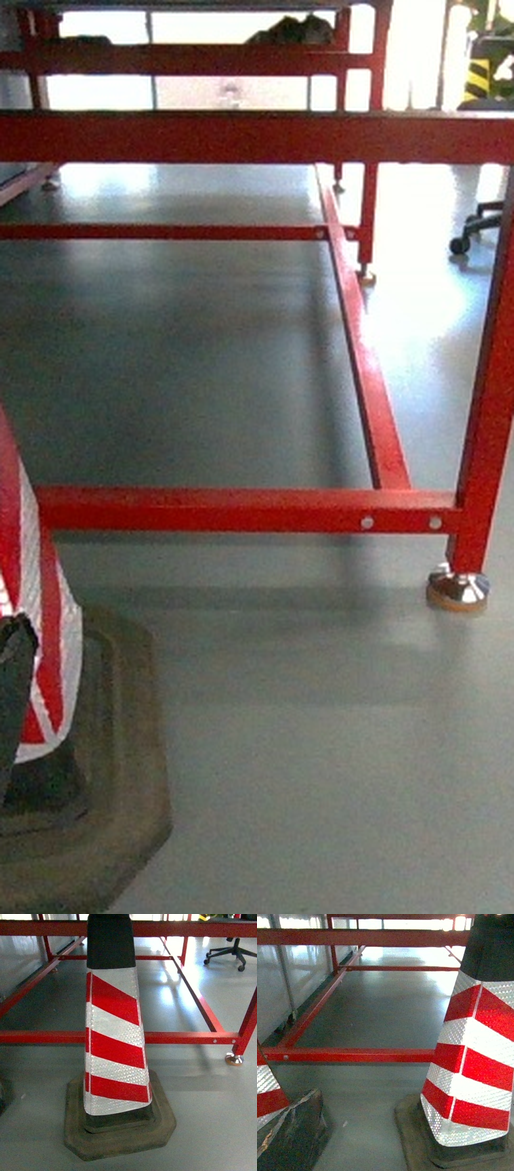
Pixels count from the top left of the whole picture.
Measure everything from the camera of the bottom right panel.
Given the spot at pixel (491,1169) and the striped traffic cone located at (474,1059), return the one closer to the camera. -> the striped traffic cone located at (474,1059)
If I'm looking through this camera, how far away is the spot at pixel (292,1031)? In inches, please. No need to be exact. -> roughly 43 in
From where the camera stands, is the spot at pixel (257,1088) or the spot at pixel (351,1133) closer? -> the spot at pixel (257,1088)
the depth at the spot at pixel (466,950)? In inches, please. No need to be exact. -> roughly 19 in
The spot at pixel (488,1128) is how far from the camera? In inches, please. No need to be exact. -> roughly 24 in
Need depth of the spot at pixel (479,1073) from the camera. In inches, please. No need to be exact. -> roughly 21 in
How far off is the striped traffic cone located at (474,1059) from the spot at pixel (351,1133)? In inches, please. No need to be exact. -> roughly 19 in
